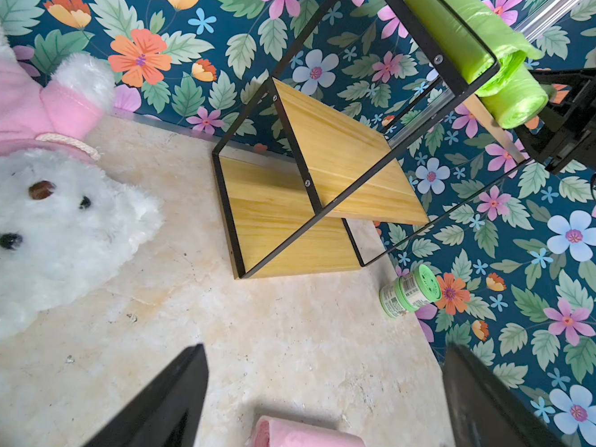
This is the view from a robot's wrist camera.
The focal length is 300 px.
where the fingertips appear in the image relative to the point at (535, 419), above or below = above
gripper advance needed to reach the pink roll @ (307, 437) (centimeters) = 11.0
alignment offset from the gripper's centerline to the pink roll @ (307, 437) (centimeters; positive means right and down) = [-2.5, 27.2]
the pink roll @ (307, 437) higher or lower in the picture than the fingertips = lower
